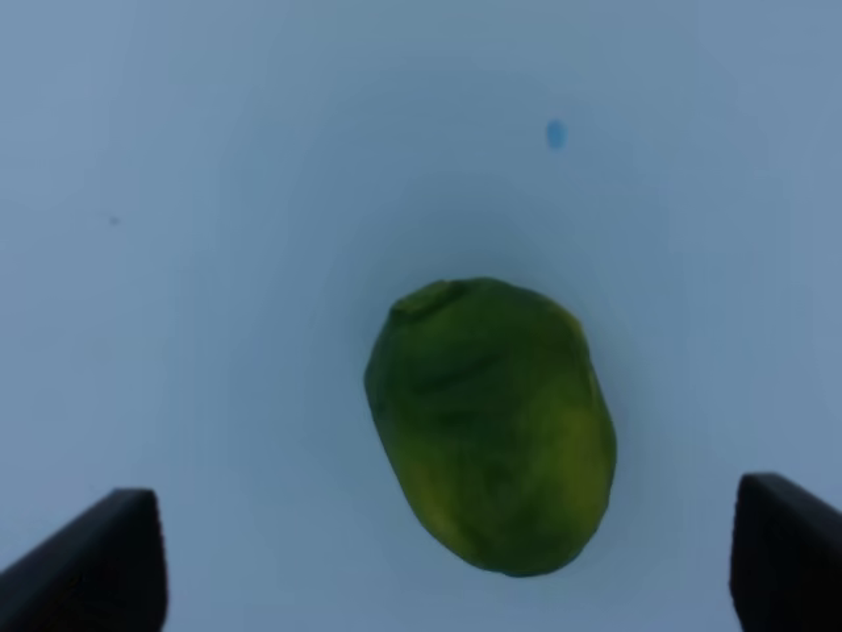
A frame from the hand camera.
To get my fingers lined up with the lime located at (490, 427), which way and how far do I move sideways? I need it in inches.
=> 0.5 in right
